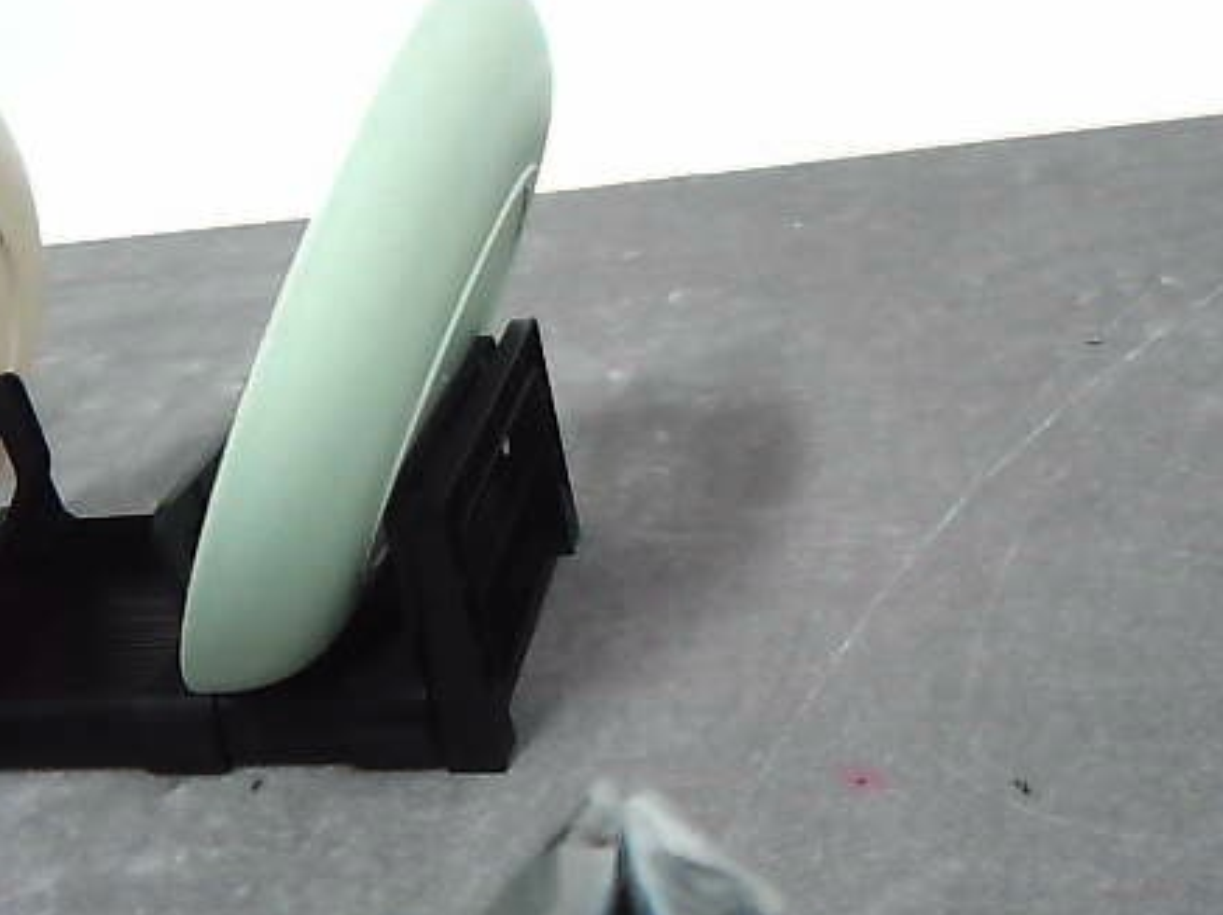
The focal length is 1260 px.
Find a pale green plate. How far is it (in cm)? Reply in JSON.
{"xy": [407, 253], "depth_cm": 24.5}
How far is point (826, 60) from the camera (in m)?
0.69
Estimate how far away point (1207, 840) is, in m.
0.27
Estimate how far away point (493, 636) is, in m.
0.34
